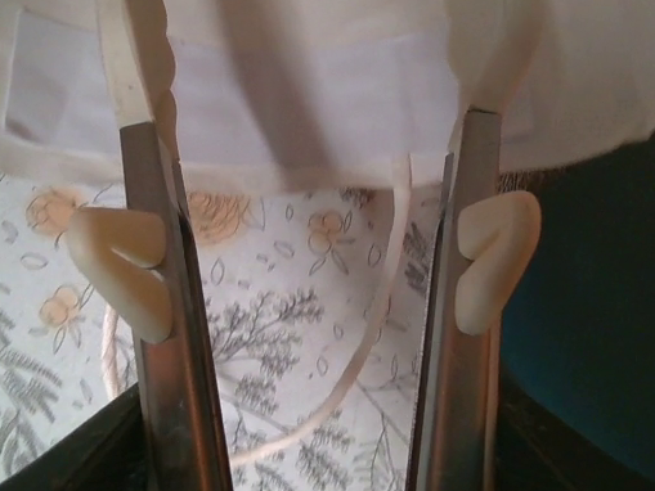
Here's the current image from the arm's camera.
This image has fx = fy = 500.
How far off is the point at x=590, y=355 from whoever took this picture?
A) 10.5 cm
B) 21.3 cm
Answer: B)
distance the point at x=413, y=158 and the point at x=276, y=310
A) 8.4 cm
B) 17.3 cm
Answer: A)
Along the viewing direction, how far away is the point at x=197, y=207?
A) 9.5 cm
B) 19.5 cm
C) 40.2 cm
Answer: B)
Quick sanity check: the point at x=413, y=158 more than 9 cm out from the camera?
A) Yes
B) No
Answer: A)
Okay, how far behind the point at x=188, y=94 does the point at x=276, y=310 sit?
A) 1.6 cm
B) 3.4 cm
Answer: B)
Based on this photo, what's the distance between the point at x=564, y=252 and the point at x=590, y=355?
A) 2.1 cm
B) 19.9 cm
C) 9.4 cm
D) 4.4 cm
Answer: D)
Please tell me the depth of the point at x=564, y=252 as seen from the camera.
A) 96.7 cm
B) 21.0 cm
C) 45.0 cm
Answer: B)
